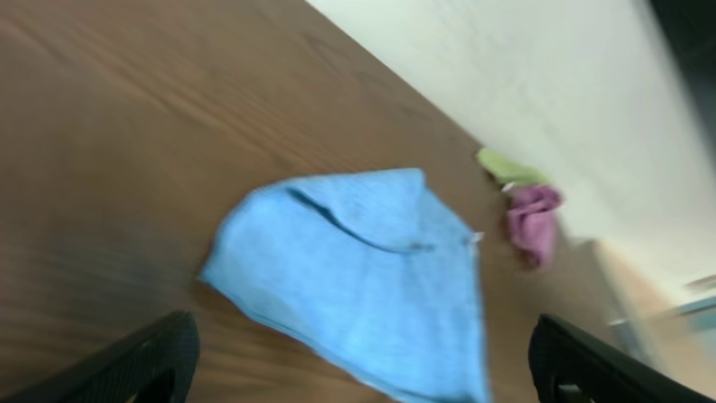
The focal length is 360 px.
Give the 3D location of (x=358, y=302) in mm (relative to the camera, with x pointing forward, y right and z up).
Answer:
(310, -2, -86)

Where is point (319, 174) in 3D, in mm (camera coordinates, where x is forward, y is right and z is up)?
(361, -41, 28)

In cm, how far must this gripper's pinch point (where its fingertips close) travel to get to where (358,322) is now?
21.3

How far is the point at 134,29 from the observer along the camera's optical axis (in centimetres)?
28.6

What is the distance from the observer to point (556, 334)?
8.3 centimetres

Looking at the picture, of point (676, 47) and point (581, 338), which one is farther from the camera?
point (676, 47)

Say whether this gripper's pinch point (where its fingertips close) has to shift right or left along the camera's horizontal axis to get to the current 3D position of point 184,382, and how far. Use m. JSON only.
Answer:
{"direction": "left", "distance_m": 0.043}

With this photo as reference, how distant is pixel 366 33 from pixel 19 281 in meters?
0.582

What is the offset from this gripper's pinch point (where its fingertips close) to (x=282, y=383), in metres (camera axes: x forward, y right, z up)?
(0.133, -0.048, -0.081)

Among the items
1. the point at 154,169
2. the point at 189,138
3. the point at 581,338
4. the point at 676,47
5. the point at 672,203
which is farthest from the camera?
the point at 672,203

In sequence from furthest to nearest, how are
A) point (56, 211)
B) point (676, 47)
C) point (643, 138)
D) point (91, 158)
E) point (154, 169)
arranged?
1. point (643, 138)
2. point (676, 47)
3. point (154, 169)
4. point (91, 158)
5. point (56, 211)

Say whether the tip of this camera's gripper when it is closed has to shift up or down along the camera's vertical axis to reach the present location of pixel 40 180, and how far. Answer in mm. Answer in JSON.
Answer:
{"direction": "up", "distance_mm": 45}

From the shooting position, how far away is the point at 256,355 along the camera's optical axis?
22.6 centimetres

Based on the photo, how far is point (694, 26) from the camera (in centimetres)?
68.5

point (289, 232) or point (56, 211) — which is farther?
point (289, 232)

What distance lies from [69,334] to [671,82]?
41.60 inches

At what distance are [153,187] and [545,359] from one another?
9.25 inches

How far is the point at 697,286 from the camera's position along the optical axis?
140.0cm

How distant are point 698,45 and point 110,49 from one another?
98.7cm

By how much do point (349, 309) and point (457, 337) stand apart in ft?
0.504

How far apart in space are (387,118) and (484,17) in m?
0.280

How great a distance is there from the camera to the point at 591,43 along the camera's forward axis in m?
0.694

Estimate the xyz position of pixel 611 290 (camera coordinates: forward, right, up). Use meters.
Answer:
(1.064, 0.742, -0.261)

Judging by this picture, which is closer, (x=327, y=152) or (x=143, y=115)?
(x=143, y=115)

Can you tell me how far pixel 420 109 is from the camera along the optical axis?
661 millimetres

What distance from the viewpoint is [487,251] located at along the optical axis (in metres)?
0.559

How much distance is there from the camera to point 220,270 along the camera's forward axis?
0.763 feet
